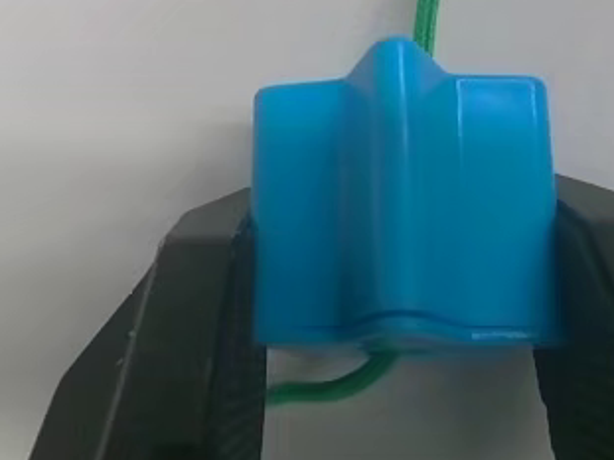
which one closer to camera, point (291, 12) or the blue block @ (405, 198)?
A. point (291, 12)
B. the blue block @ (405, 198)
B

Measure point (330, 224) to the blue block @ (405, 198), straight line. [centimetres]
1.1 centimetres

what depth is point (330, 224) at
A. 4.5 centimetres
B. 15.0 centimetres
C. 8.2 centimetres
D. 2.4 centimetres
C

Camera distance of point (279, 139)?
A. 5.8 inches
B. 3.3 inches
B

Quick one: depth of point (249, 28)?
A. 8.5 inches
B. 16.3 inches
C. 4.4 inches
C

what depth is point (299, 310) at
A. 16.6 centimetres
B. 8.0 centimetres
B

